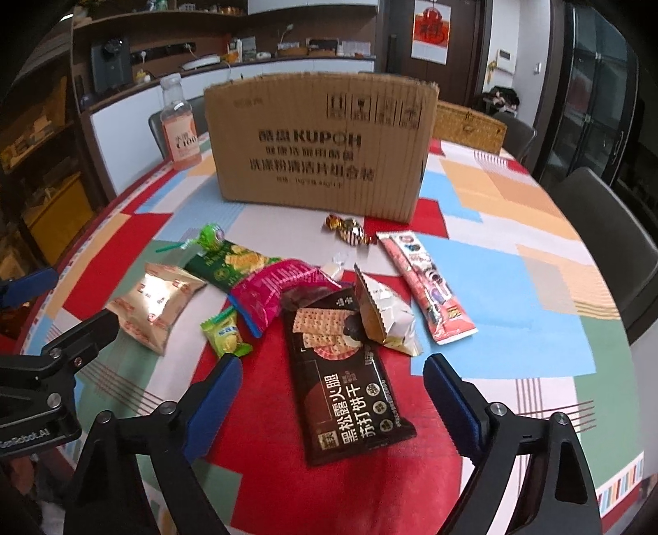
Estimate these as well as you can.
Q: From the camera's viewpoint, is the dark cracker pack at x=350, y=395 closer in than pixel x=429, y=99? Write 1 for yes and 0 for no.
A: 1
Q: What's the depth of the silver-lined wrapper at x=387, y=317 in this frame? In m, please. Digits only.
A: 0.138
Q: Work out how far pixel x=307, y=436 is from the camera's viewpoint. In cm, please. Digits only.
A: 12.8
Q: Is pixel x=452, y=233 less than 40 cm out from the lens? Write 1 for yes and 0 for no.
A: 1
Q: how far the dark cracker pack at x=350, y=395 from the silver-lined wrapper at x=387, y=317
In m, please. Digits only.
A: 0.050
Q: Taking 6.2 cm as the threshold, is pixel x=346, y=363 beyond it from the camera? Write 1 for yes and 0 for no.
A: 1
